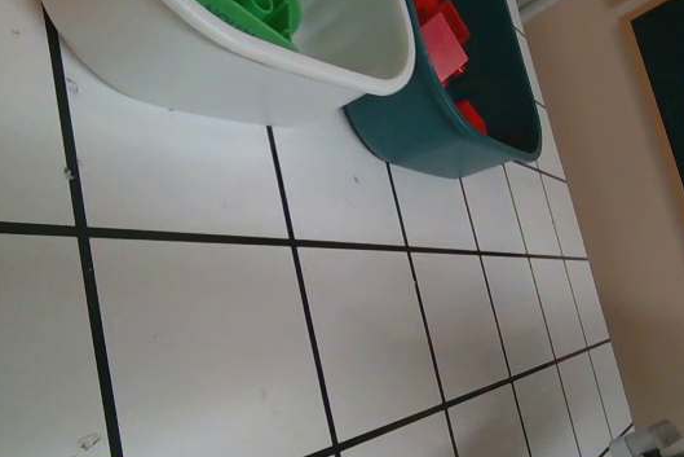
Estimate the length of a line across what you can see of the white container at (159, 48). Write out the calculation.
Actual size: about 14.5 cm
Opposite edges: (80, 58), (414, 58)
Apparent size = 414 - 80 = 334 px
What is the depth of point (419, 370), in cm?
30.2
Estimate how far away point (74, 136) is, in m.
0.181
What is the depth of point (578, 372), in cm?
49.9
